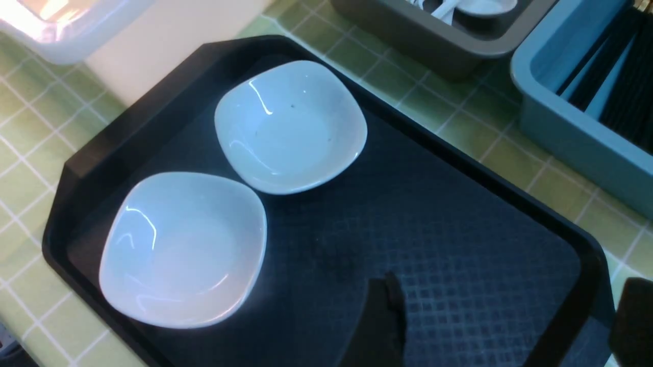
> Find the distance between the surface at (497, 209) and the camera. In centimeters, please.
40.0 centimeters
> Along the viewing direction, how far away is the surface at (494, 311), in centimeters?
36.6 centimeters
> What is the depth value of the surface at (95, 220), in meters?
0.412 meters
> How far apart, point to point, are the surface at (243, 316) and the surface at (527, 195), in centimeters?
25.8 centimeters
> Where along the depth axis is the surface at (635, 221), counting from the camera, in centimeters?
39.5 centimeters
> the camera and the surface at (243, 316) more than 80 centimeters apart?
no
